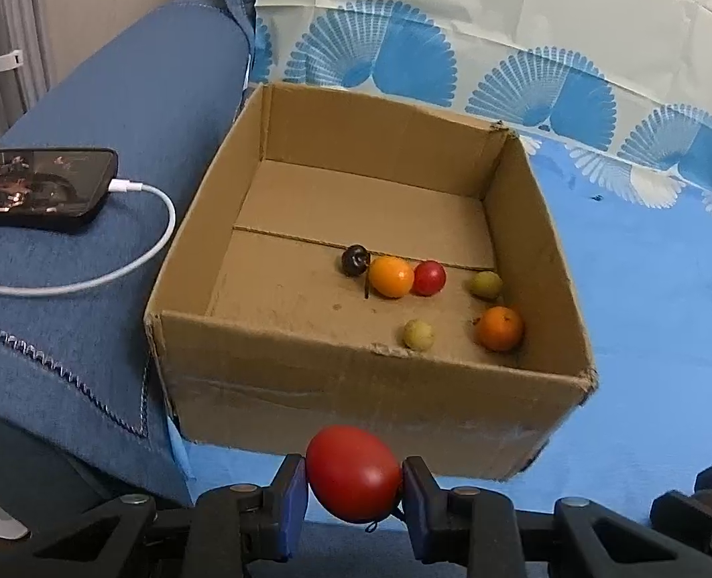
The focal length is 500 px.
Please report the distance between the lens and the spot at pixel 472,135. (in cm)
Roughly 52.9 cm from the viewpoint.
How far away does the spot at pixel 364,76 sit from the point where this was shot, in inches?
That's 28.7 in.
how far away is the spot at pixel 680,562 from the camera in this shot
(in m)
Around 0.059 m.
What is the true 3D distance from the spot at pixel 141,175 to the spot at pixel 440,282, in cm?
The distance is about 27.3 cm.
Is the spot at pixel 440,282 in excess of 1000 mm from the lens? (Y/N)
N
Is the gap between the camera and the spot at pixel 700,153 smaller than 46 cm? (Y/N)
N
